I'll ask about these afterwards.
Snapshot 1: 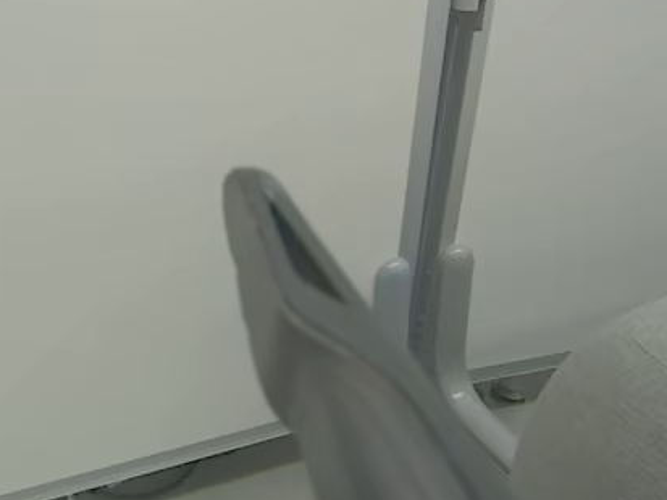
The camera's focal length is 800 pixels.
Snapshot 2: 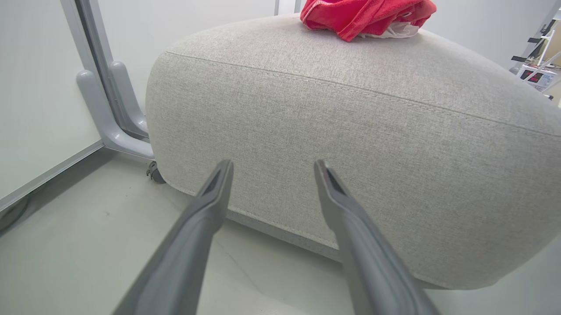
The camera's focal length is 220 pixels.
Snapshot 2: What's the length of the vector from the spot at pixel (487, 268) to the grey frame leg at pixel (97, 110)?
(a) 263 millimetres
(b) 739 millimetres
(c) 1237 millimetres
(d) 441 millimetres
(b)
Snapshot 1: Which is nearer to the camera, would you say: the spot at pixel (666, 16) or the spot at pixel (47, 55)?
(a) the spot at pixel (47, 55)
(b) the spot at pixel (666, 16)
(a)
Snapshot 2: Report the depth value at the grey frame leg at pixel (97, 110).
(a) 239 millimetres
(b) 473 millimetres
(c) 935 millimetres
(b)
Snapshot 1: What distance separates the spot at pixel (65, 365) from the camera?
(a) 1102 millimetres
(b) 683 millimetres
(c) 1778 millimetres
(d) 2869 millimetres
(b)
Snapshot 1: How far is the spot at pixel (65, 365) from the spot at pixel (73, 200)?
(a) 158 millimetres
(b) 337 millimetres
(a)
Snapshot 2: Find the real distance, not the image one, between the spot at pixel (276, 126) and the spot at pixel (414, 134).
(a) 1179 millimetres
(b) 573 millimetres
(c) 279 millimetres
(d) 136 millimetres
(d)
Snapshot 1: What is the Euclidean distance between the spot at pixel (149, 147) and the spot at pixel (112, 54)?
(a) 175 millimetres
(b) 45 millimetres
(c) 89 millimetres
(c)
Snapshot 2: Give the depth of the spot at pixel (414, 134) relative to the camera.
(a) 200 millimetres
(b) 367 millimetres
(a)
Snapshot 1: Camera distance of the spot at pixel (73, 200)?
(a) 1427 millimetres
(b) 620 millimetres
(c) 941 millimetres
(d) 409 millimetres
(b)
